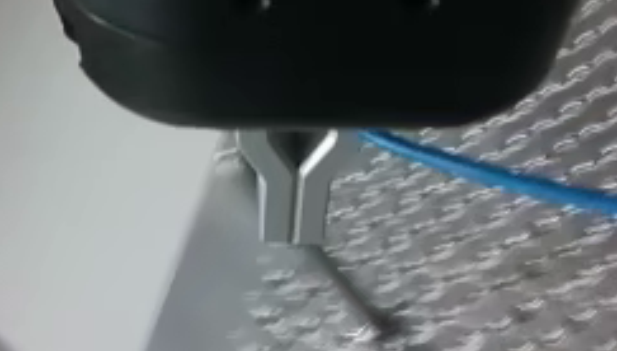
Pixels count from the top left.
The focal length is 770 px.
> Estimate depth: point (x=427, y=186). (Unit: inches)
Approximately 14.8 in.
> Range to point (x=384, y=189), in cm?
38.2 cm, roughly.
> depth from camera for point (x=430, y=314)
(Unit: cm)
That's 34.5 cm.
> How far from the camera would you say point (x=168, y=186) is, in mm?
Around 425 mm.
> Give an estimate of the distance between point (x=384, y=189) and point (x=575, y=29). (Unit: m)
Estimated: 0.121 m.
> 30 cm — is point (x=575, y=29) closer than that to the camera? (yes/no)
No
